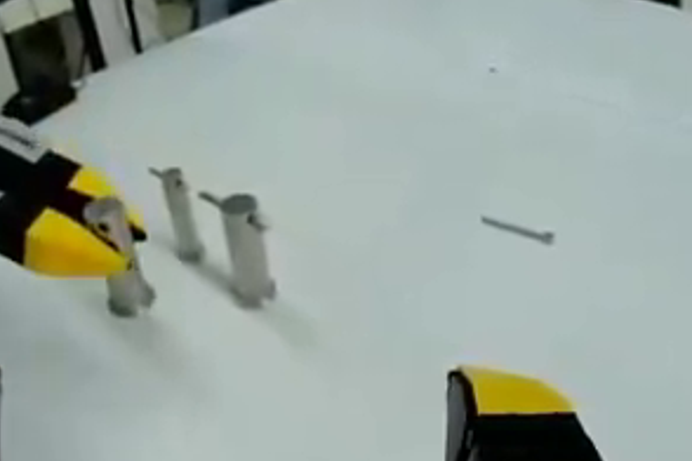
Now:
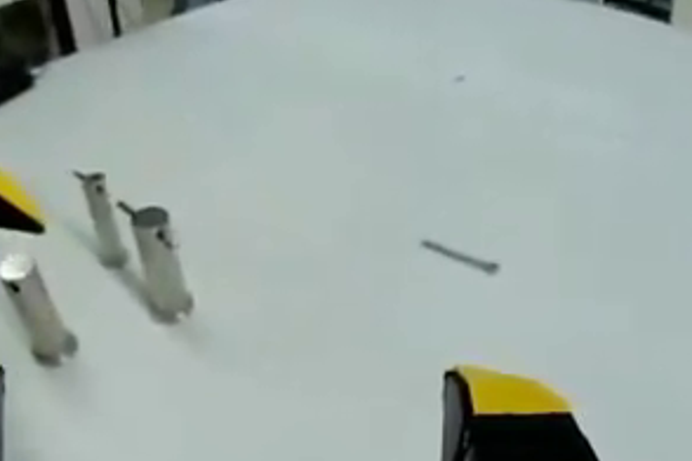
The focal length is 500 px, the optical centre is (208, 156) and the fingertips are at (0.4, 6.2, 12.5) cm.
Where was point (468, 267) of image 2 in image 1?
[525, 238]
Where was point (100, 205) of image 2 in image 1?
[178, 201]
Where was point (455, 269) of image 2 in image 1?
[512, 241]
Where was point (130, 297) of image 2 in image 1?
[210, 287]
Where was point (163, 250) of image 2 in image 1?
[253, 234]
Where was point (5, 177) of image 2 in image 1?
[95, 177]
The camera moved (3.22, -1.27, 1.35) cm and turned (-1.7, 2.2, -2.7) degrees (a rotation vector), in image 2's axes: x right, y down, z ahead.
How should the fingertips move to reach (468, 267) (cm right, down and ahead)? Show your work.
Same point in image 1: (525, 238)
Lens distortion: too large to triangulate
Estimated depth: about 26.2 cm
Right of the camera: about 15.4 cm
Down from the camera: about 6.5 cm
Offset = (right, down, depth) - fingertips = (15.4, 6.5, 26.2) - (0.4, 6.2, 12.5) = (15.0, 0.3, 13.7) cm
Would the fingertips close on that exact spot? no
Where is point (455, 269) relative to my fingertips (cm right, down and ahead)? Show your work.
Same point in image 1: (512, 241)
Lens distortion: too large to triangulate
Estimated depth: about 26.2 cm
Right of the camera: about 14.4 cm
Down from the camera: about 6.6 cm
Offset = (right, down, depth) - fingertips = (14.4, 6.6, 26.2) - (0.4, 6.2, 12.5) = (14.0, 0.4, 13.7) cm
Would the fingertips close on that exact spot? no
